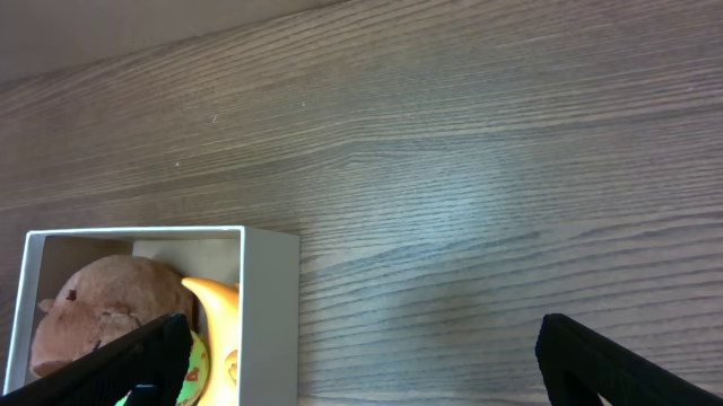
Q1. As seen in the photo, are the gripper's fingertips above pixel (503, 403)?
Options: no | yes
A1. yes

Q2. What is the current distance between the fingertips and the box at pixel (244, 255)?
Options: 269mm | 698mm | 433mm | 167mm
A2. 167mm

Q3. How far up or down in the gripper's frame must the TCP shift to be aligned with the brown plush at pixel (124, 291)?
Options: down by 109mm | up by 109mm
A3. down by 109mm

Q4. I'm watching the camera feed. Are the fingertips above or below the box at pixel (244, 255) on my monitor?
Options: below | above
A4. below

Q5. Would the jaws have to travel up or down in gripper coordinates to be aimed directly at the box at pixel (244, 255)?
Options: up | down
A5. down

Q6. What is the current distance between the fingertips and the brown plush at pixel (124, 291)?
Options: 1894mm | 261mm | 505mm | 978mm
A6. 261mm

